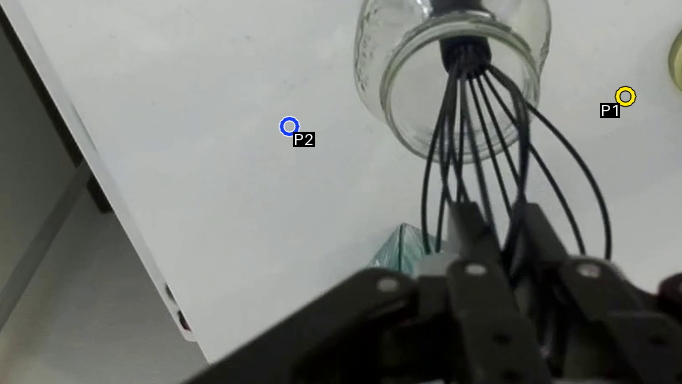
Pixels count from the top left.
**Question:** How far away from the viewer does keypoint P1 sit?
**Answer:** ~410 mm

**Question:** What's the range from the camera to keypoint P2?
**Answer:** ~447 mm

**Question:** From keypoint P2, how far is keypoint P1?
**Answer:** ~235 mm

